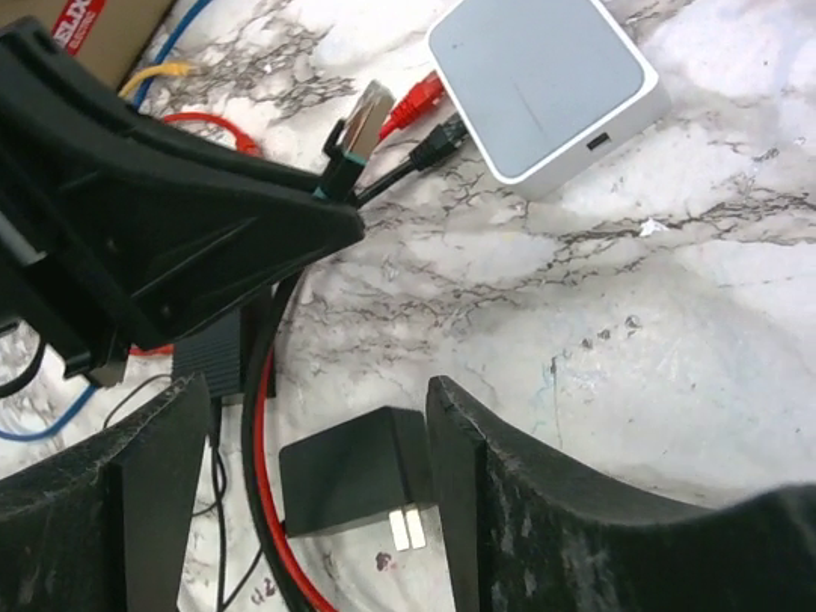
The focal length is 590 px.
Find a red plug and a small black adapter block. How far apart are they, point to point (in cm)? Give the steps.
Red plug: pixel (426, 95), depth ≈ 29.4 cm
Small black adapter block: pixel (361, 469), depth ≈ 25.7 cm
Gap in the image plane ≈ 17.9 cm
Depth gap = 29.4 - 25.7 = 3.7 cm
Distance = √(gap in the image plane² + depth gap²) = √(17.9² + 3.7²) = 18.3 cm
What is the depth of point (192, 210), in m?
0.184
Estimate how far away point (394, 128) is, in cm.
31.0
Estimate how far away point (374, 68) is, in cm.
34.1
